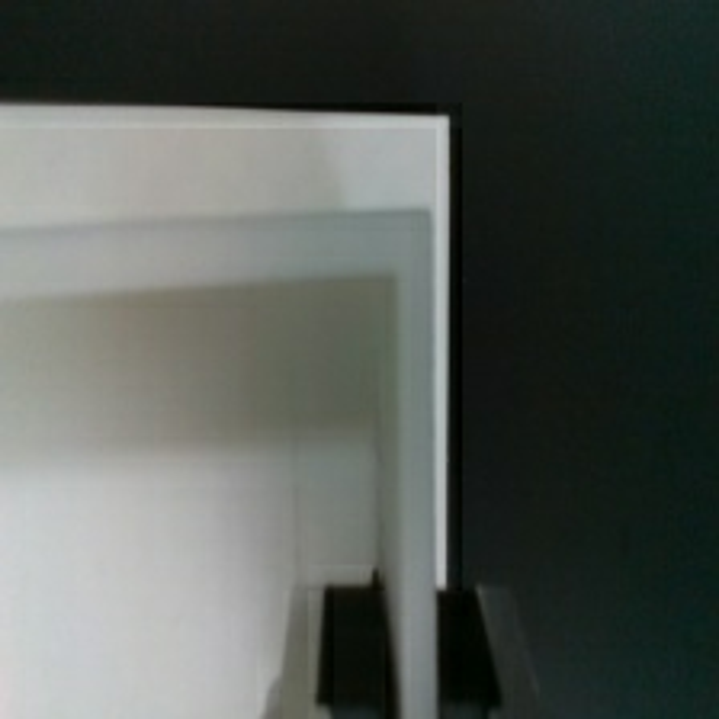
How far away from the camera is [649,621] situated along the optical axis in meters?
0.196

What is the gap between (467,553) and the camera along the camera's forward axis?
186 mm

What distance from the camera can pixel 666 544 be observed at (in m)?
0.195

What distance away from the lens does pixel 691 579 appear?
0.648 ft

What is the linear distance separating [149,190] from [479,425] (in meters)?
0.117

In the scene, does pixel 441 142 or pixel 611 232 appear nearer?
pixel 441 142

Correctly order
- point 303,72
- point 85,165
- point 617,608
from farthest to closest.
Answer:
point 617,608 → point 303,72 → point 85,165

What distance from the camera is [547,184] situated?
183mm

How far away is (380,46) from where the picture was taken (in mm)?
173

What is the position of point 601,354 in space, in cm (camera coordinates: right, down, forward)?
(8.8, 0.0, 18.9)

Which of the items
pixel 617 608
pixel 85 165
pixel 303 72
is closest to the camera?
pixel 85 165

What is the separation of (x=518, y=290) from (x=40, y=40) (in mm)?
166

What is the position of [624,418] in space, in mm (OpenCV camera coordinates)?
(97, 14, 191)

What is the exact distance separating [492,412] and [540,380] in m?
0.019

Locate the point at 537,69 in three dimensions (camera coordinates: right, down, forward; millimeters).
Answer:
(61, -57, 180)

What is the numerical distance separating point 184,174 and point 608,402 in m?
0.154

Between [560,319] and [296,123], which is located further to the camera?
[560,319]

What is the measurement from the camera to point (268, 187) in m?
0.143

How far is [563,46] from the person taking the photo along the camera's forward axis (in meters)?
0.180

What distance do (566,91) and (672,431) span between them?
0.274ft

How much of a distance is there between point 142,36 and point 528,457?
0.510 ft

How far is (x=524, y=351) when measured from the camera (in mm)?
185

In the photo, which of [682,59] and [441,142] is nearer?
[441,142]
